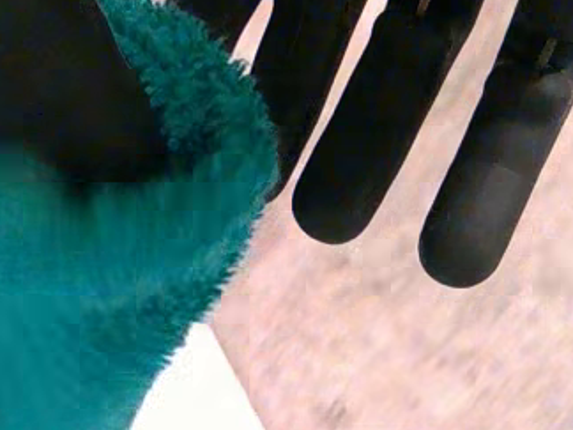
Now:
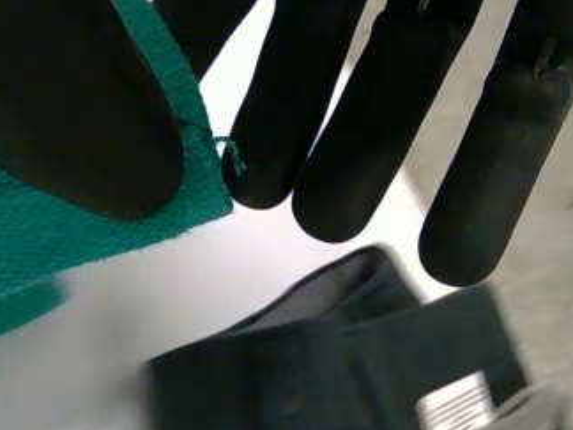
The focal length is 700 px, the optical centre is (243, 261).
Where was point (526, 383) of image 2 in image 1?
out of view
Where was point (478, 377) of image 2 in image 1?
out of view
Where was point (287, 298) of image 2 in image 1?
out of view
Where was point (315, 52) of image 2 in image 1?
moved
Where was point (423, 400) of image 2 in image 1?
out of view
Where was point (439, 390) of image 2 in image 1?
out of view
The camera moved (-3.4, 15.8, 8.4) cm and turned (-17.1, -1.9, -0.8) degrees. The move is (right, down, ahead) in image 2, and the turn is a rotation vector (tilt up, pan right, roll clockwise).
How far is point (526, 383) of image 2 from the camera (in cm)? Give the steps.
Match in image 1: out of view, so can't triangulate
Estimated depth ≈ 34.0 cm
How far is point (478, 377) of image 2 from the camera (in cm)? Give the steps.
Match in image 1: out of view, so can't triangulate
Estimated depth ≈ 30.6 cm
